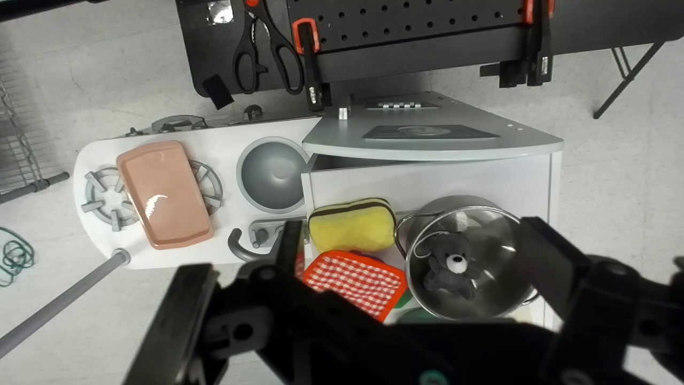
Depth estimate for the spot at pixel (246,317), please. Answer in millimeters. Roughly 101 millimeters.
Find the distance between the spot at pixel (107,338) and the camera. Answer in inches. Roughly 63 inches.
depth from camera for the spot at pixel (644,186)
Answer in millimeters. Roughly 1194 millimeters.
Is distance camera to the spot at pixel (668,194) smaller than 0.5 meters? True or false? False.
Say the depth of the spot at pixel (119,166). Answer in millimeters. Roughly 809 millimeters.
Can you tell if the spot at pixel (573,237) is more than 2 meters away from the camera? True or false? False.
